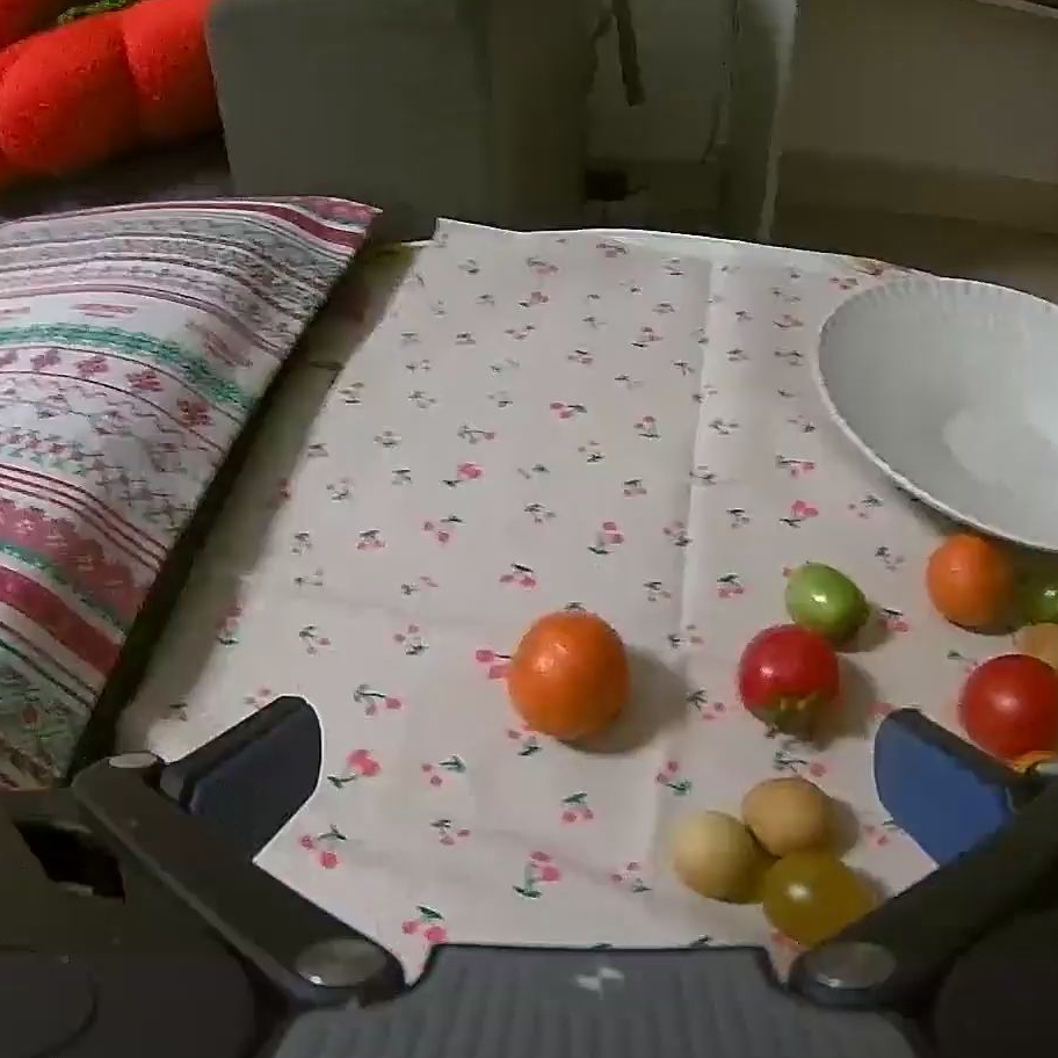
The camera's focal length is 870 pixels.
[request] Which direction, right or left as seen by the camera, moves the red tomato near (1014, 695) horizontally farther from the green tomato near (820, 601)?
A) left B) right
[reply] B)
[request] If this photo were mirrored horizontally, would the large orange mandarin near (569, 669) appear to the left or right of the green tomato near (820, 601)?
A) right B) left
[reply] A)
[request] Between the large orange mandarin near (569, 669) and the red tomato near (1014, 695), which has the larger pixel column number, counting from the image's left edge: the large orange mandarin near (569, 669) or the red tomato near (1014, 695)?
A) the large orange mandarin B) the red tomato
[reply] B)
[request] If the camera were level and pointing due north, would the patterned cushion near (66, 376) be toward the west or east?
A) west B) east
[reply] A)
